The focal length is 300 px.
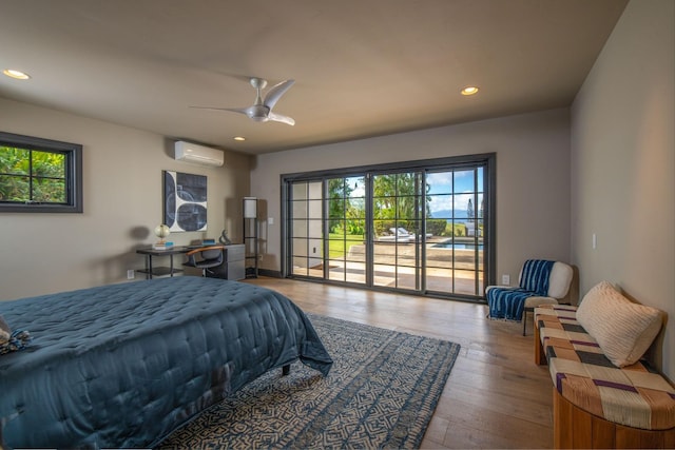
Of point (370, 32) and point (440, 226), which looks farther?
point (440, 226)

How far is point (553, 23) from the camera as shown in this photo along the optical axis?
2.06 metres

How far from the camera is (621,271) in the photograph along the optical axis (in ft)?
6.61

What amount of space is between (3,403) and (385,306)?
11.8ft

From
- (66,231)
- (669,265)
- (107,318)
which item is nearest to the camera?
(669,265)

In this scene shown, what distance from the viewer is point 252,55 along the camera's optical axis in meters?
2.47

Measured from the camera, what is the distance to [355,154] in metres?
5.16

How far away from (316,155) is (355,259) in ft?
6.73

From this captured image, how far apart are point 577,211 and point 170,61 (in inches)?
170

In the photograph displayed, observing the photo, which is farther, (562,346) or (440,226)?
(440,226)

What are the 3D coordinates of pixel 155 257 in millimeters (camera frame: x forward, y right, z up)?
(4785, -2894, -520)

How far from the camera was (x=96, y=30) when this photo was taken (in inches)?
83.4

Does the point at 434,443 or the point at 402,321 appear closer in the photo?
the point at 434,443

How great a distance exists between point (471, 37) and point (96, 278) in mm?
5107

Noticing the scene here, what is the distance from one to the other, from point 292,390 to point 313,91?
109 inches

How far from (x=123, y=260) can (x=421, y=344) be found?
4237 millimetres

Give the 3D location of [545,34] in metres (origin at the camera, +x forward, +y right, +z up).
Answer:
(2.18, 1.51, 1.38)

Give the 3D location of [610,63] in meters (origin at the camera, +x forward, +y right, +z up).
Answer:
(2.23, 2.02, 1.20)

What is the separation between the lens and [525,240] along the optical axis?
3.91 metres

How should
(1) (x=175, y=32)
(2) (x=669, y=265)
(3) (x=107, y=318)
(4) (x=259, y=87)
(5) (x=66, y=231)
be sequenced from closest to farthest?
1. (2) (x=669, y=265)
2. (3) (x=107, y=318)
3. (1) (x=175, y=32)
4. (4) (x=259, y=87)
5. (5) (x=66, y=231)

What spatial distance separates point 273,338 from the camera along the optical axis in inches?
82.8

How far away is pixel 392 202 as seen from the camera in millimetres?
4855

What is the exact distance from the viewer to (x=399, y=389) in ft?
6.93
